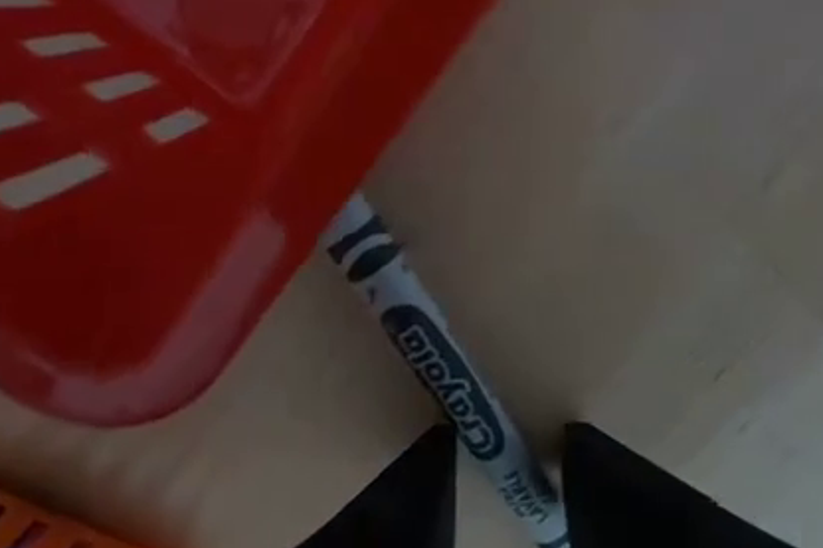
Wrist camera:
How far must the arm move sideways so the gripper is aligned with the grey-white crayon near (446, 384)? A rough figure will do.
Left by 10 mm.

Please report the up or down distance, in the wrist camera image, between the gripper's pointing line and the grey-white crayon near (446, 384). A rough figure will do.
Up by 13 mm.

